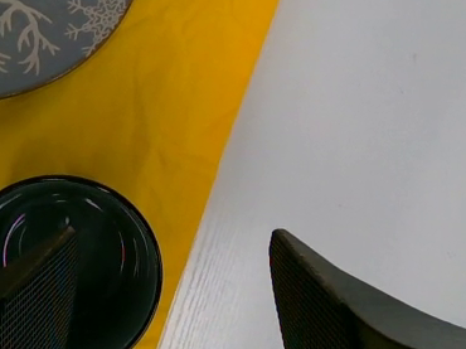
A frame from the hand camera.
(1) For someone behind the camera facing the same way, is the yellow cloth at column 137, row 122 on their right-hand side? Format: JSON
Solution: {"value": "no"}
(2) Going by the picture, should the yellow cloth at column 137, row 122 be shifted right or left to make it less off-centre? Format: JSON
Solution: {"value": "right"}
